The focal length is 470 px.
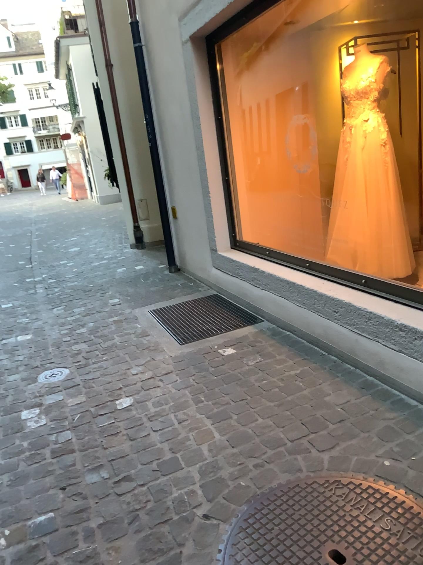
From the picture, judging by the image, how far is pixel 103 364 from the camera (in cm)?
302

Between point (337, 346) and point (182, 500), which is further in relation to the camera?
point (337, 346)

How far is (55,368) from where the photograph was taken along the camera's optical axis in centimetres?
304

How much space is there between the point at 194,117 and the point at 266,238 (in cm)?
119

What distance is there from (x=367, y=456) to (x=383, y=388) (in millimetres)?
509

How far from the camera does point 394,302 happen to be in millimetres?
2250

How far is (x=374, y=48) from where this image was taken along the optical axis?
3.33 meters

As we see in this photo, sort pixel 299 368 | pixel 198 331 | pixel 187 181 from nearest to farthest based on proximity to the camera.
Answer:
pixel 299 368 → pixel 198 331 → pixel 187 181

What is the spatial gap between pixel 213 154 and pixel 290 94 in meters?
0.80

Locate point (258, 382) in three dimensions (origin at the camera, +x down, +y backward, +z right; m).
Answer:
(0.56, -2.51, 0.25)

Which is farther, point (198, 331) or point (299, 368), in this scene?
point (198, 331)

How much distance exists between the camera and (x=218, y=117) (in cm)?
378

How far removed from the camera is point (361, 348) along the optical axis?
2398 mm

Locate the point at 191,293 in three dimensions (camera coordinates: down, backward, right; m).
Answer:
(0.16, -4.32, -0.17)

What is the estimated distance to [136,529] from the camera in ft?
5.29

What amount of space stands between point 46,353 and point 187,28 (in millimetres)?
2650

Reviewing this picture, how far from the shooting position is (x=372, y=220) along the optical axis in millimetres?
3525

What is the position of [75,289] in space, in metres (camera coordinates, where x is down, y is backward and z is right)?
(0.13, -4.94, -1.43)

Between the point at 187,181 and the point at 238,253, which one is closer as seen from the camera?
the point at 238,253

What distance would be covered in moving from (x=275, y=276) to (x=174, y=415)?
1.22m

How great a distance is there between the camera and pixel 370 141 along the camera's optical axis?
11.3 feet

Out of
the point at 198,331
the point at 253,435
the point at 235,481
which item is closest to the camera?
the point at 235,481

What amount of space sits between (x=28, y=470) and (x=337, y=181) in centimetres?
284
